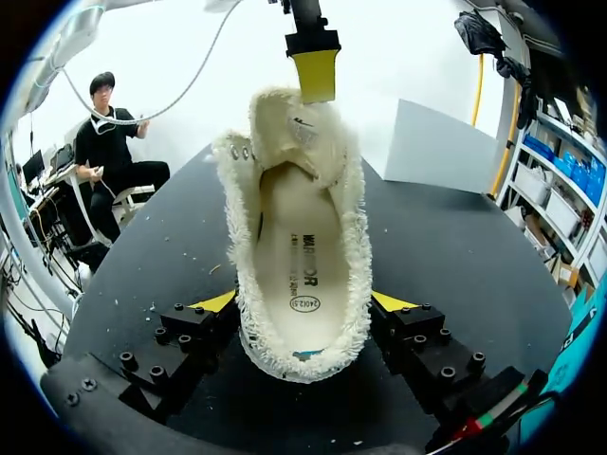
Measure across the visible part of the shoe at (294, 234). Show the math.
Real span ≈ 7.2 cm
Endpoints: (232, 244), (366, 224)
Apparent span = √((366 - 232)² + (244 - 224)²) = 135 px
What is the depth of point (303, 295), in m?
0.11
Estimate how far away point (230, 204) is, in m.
0.10
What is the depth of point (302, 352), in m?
0.08
